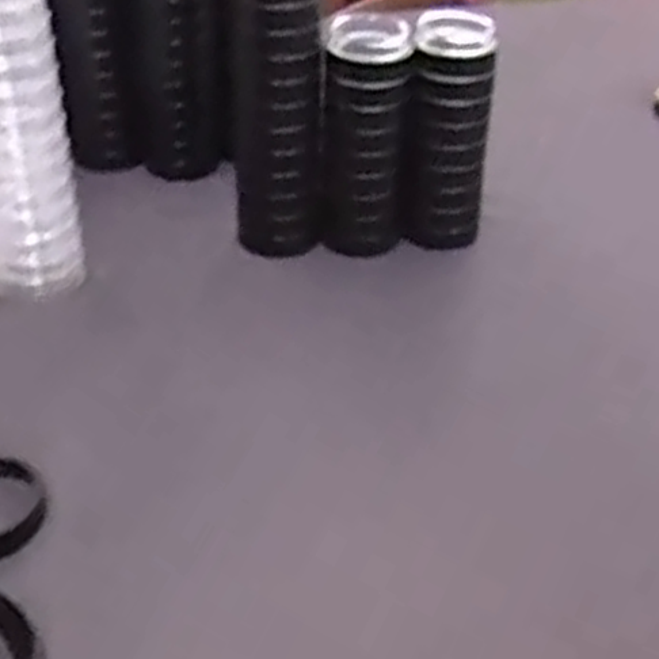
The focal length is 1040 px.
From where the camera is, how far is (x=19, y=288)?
79.0cm

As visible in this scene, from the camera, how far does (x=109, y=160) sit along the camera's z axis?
0.950 metres

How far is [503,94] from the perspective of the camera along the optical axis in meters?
1.420

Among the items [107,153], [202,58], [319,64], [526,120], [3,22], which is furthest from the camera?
[526,120]

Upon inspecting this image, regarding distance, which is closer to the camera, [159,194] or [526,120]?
[159,194]

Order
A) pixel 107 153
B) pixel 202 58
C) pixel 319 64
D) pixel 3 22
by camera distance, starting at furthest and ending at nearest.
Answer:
pixel 107 153 → pixel 202 58 → pixel 319 64 → pixel 3 22

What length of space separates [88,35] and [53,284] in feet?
0.748

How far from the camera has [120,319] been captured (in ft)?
2.614

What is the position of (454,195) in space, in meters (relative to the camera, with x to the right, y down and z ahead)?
(0.102, -0.108, 0.832)

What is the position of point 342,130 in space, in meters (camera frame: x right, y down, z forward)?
(0.010, -0.151, 0.782)

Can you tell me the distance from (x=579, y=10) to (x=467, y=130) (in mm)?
671

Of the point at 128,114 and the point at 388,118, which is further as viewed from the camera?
the point at 128,114

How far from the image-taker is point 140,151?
937mm

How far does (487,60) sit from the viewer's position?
0.786 m

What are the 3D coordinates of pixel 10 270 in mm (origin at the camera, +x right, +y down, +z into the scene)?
(-236, -45, 782)

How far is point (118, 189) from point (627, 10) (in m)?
0.777

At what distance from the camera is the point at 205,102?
881 millimetres

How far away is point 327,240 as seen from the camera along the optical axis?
837 mm

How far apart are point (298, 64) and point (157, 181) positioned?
0.793 ft

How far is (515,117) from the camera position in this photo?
143.2 centimetres

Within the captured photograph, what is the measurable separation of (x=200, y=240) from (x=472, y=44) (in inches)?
10.81

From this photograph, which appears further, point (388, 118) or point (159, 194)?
point (159, 194)

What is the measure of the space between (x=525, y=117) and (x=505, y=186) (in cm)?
10.3
